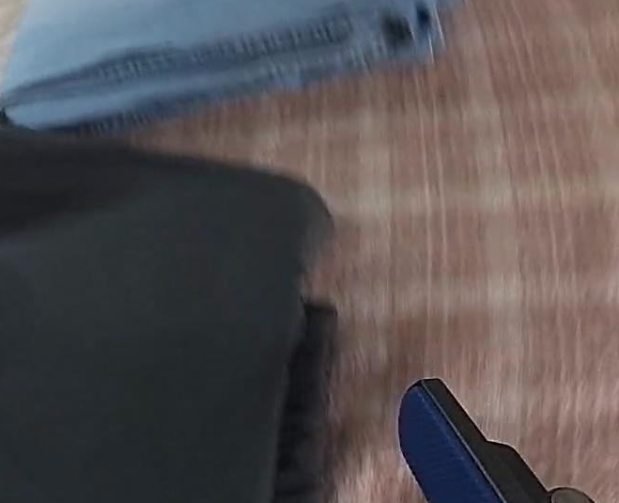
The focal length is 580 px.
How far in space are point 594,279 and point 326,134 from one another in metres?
0.124

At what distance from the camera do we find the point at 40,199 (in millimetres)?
225

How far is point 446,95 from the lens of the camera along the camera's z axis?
0.238 meters

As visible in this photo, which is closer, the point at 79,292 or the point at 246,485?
the point at 246,485

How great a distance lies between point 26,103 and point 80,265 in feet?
0.370

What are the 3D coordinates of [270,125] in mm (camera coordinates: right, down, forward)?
(-16, -55, 254)

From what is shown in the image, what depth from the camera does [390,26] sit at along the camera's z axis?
223 mm

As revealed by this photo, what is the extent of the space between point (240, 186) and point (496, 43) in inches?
5.30

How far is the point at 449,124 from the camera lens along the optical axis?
0.232m

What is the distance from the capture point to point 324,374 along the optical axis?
195 mm

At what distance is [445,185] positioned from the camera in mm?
222

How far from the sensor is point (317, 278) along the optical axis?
21.8 centimetres

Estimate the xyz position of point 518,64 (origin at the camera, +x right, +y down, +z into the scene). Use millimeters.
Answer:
(94, -78, 235)

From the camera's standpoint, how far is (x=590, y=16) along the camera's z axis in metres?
0.235

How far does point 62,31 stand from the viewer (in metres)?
0.281

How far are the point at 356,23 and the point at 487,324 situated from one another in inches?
4.90

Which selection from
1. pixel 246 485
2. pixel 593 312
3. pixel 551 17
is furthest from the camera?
pixel 551 17

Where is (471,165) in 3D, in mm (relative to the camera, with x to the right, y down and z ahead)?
(64, -32, 222)

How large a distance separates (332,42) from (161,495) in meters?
0.181

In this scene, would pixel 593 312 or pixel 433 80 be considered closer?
pixel 593 312

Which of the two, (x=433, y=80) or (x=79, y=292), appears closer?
(x=79, y=292)

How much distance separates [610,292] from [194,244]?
150 millimetres

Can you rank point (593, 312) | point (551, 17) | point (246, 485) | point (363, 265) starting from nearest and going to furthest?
point (246, 485), point (593, 312), point (363, 265), point (551, 17)
